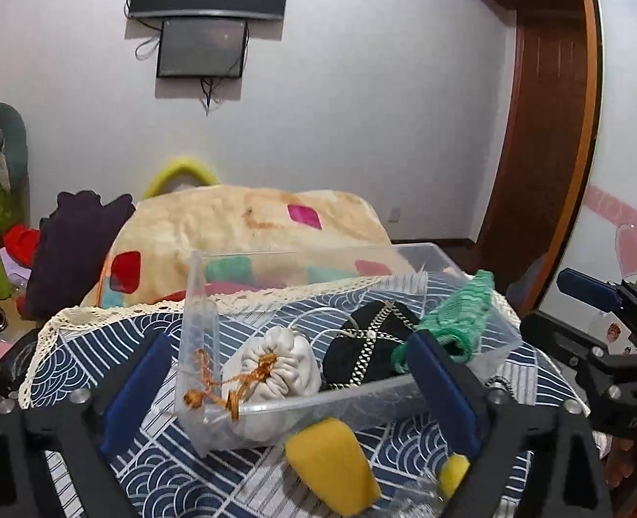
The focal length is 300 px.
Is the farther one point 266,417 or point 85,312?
point 85,312

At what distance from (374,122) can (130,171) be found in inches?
51.78

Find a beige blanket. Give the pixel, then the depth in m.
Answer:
(241, 231), 0.645 m

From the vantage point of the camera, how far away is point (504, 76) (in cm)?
166.2

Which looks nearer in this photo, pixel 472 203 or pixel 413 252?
pixel 413 252

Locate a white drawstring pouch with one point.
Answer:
(277, 369)

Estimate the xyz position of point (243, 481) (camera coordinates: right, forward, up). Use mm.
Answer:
(-47, 159, -152)

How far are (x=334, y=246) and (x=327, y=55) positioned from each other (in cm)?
114.1

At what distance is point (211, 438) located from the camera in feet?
0.509

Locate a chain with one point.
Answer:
(369, 343)

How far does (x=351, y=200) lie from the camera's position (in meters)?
0.902

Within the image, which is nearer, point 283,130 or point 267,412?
point 267,412

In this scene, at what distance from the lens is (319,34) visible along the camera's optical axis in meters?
1.200

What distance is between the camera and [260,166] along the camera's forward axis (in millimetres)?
1463

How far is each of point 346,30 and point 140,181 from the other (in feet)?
4.296

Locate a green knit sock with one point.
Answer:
[457,320]

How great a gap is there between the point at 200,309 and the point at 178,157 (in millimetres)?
1317

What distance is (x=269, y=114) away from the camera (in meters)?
1.342

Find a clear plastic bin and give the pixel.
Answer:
(339, 406)

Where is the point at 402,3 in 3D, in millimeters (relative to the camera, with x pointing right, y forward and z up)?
(526, 1210, 1431)

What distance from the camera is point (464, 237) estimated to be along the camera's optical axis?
2.299 metres

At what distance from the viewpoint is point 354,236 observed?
0.784m

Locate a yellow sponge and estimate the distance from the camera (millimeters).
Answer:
(332, 470), 137 millimeters
